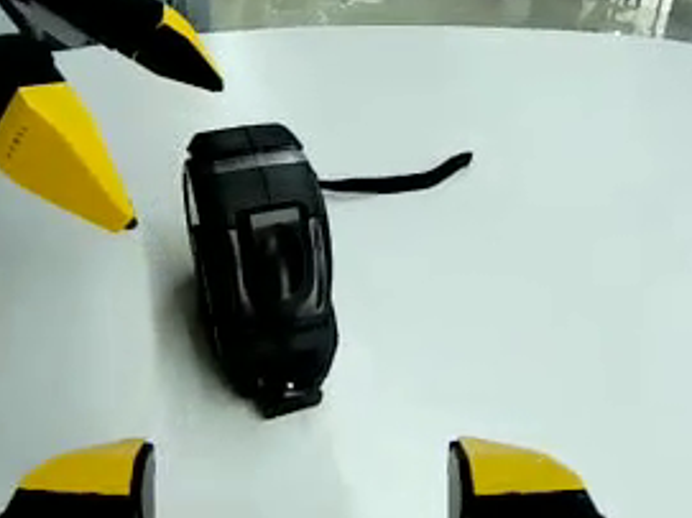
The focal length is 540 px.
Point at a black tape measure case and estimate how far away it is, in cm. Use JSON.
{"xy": [254, 200], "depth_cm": 17.6}
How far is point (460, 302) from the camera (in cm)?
24.7
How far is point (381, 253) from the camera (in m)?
0.274
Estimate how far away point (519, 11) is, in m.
3.472
